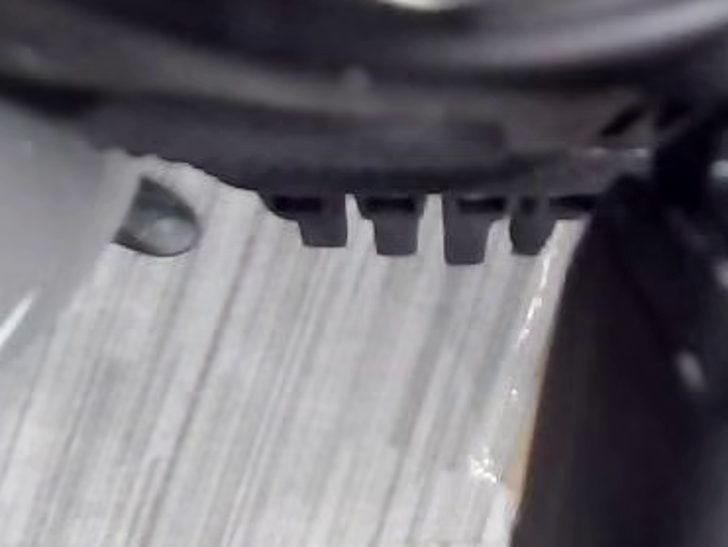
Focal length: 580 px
Operator: distance from camera to the spot at pixel x=238, y=479?
Robot: 81.5 centimeters
Operator: Depth to the spot at pixel x=26, y=418, please.
Robot: 67.9 centimeters
Operator: Distance from camera: which is greater, the spot at pixel x=28, y=291 or the spot at pixel x=605, y=149?
Robot: the spot at pixel x=28, y=291
Operator: What's the depth of the spot at pixel x=411, y=534 in this frame?
Robot: 100.5 centimeters
